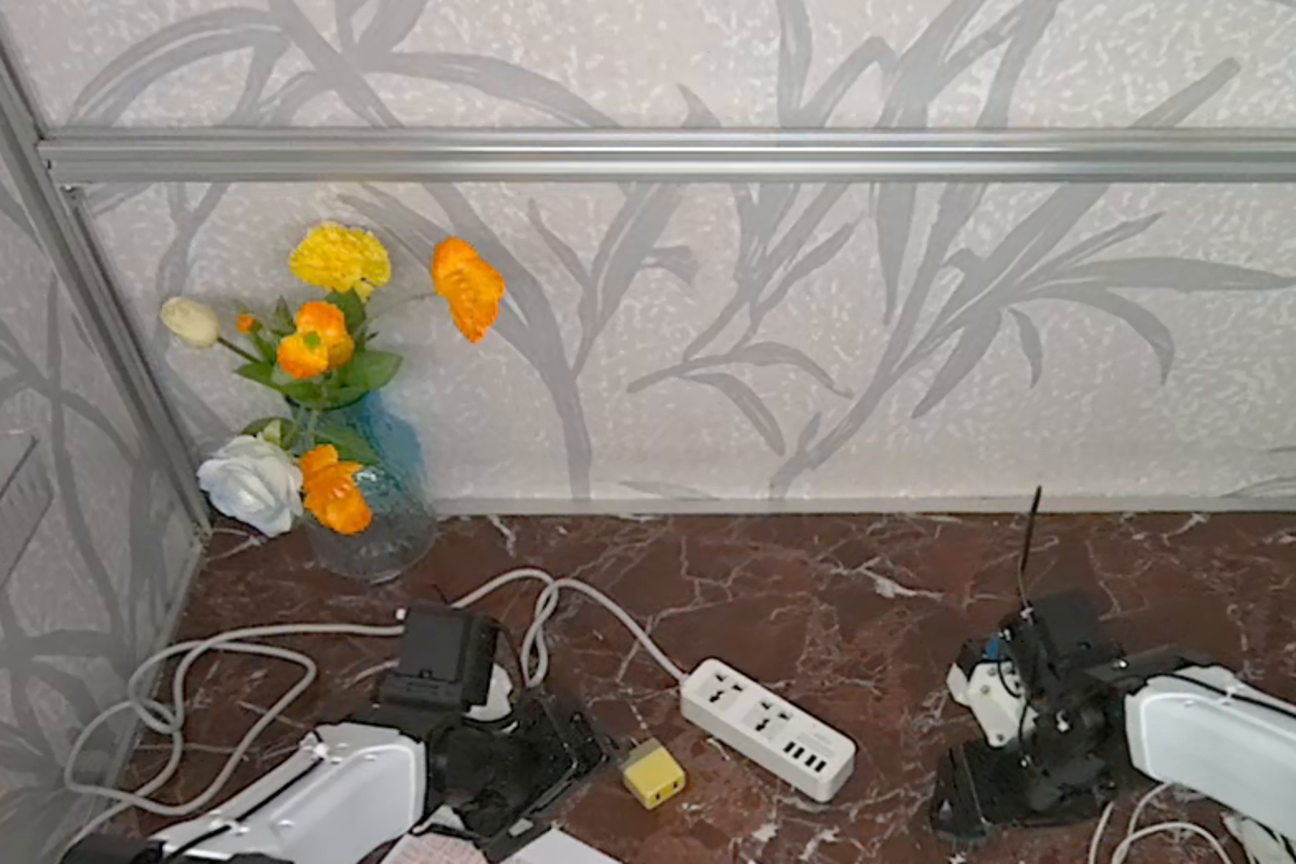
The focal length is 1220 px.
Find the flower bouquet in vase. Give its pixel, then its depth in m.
(340, 469), 0.901 m
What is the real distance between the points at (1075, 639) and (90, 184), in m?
0.848
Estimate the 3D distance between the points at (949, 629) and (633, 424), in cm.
36.7
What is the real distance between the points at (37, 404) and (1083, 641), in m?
0.847
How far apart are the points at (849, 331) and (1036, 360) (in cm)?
18.3
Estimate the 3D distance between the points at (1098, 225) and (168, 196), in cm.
78.2
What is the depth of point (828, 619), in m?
1.145
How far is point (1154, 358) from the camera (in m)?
1.150
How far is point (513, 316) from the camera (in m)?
1.107
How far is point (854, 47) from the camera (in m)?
0.923
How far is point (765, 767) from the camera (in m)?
1.034
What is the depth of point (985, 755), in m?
0.890
